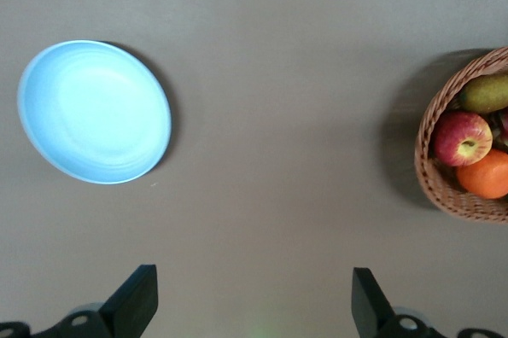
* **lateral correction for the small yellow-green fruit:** right
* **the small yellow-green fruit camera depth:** 0.405 m
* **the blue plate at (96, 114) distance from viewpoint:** 0.465 m
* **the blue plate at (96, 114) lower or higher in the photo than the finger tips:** higher
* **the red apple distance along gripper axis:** 0.254 m
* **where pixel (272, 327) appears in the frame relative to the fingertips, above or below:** below
